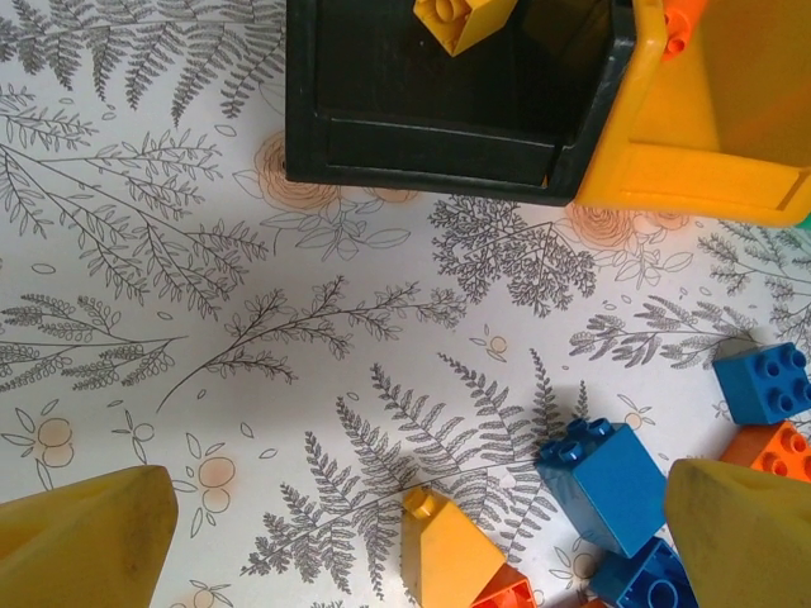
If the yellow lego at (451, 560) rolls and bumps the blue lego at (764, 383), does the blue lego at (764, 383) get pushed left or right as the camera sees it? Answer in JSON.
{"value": "right"}
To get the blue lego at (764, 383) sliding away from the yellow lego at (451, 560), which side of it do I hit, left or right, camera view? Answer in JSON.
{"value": "left"}
